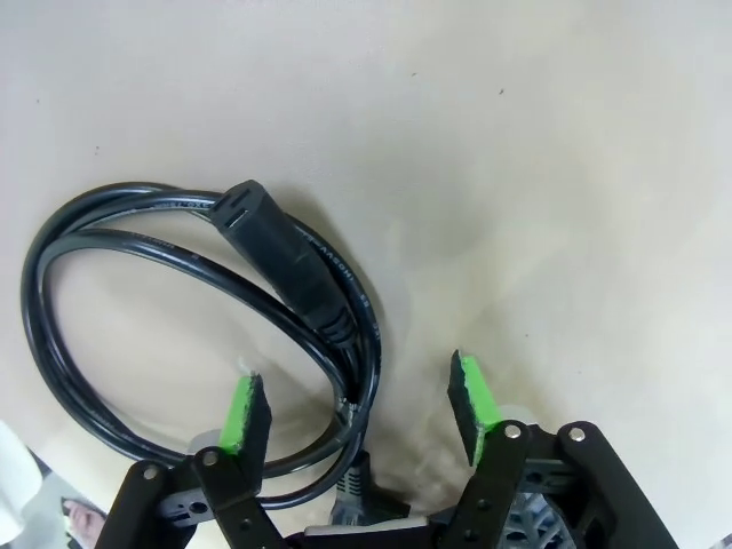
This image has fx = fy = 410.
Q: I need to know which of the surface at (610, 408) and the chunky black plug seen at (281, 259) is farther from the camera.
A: surface at (610, 408)
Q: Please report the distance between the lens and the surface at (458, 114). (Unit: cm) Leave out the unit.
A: 11
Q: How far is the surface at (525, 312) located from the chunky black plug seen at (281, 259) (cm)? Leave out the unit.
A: 9
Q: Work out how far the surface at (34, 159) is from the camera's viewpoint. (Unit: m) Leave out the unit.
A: 0.12
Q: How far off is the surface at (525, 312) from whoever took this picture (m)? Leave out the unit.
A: 0.14
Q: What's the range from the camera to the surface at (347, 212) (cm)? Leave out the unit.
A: 13
